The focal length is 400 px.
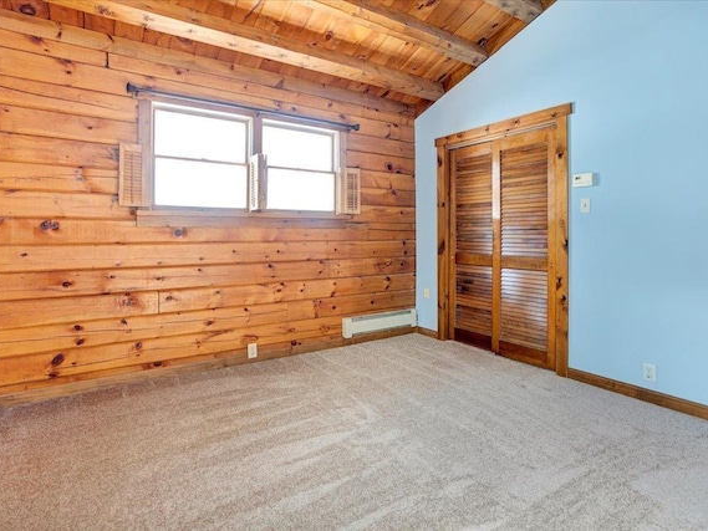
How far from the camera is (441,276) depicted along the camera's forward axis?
431 centimetres

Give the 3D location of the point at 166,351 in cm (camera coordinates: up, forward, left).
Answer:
(-68, 316, 149)

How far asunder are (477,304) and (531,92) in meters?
1.97

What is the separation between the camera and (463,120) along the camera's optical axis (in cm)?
402

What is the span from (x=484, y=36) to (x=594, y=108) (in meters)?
1.31

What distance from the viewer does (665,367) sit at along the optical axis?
2.65 metres

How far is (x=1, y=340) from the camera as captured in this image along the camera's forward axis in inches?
102

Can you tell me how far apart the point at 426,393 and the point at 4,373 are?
9.26 ft

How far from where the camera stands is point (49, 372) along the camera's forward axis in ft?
9.00

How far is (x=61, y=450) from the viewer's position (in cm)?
207

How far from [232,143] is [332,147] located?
1.03m

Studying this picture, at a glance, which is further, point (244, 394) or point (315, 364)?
point (315, 364)

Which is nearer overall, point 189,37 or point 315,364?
point 189,37

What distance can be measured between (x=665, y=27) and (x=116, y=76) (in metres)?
3.76

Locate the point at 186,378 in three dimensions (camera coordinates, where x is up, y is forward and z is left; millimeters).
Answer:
(-891, 3140, 1323)

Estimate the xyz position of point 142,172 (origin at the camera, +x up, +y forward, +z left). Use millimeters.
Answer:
(690, 2946, 1565)

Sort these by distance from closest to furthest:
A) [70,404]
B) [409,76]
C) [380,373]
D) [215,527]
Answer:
[215,527]
[70,404]
[380,373]
[409,76]

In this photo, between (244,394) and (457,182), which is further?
(457,182)

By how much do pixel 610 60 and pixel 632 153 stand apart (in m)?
0.72

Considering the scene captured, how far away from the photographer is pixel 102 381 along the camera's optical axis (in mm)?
2911

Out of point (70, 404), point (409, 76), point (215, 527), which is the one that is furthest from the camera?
point (409, 76)

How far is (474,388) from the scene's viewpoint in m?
2.94

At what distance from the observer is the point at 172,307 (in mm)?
3174
